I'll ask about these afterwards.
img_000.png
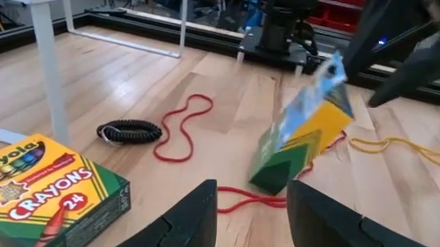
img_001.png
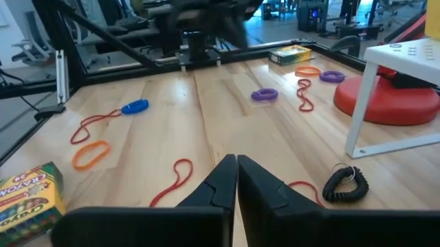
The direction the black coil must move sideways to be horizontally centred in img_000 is right.
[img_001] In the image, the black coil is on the right.
